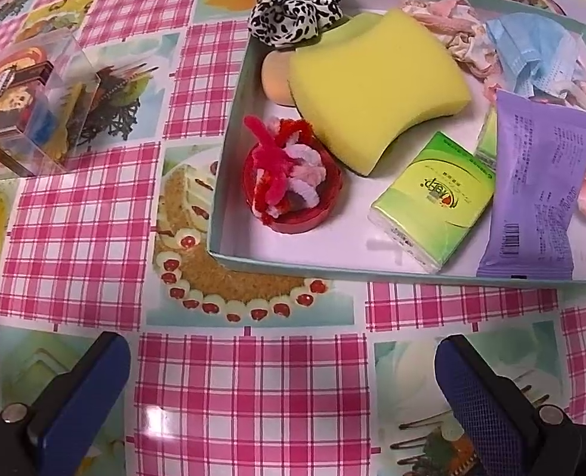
Operator: Depth estimate for the spot at pixel x=185, y=409, please.
Robot: Depth: 0.172 m.
Operator: Depth estimate for the spot at pixel x=86, y=177, please.
Robot: Depth: 0.227 m.
Operator: Depth estimate for the yellow sponge at pixel x=378, y=88, please.
Robot: Depth: 0.185 m.
Operator: Depth estimate for the purple packet at pixel x=536, y=189, please.
Robot: Depth: 0.166 m.
Operator: Depth estimate for the blue face mask at pixel x=536, y=52, please.
Robot: Depth: 0.158 m.
Operator: Depth estimate for the green tissue pack at pixel x=431, y=201, please.
Robot: Depth: 0.176 m.
Operator: How far do you reckon the spot at pixel x=86, y=177 is from the blue face mask at pixel x=536, y=52?
Robot: I get 0.302 m.
Operator: Checking: how far is the leopard scrunchie at pixel x=294, y=2 from my camera right now?
Robot: Roughly 0.205 m.
